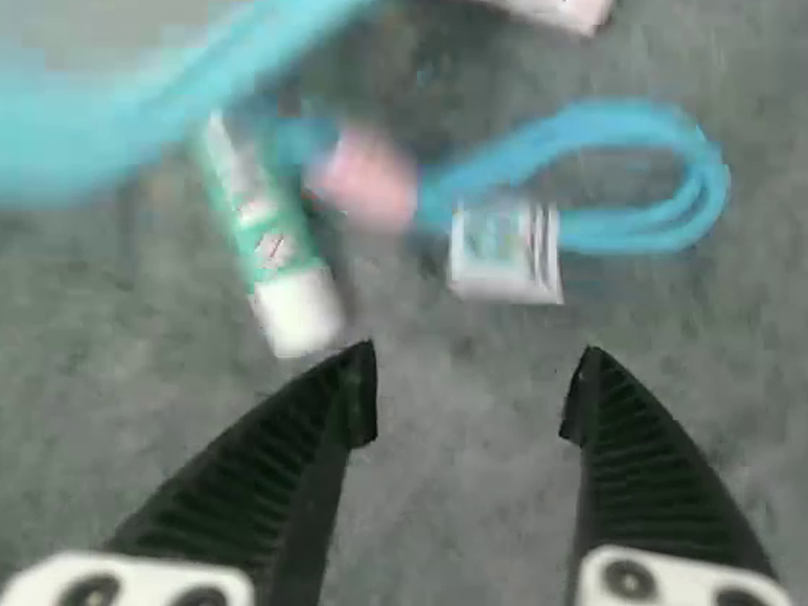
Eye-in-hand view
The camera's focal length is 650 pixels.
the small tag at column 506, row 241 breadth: 3.2 cm
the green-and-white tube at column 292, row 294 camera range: 17.5 cm
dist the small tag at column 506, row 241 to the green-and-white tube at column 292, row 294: 6.3 cm
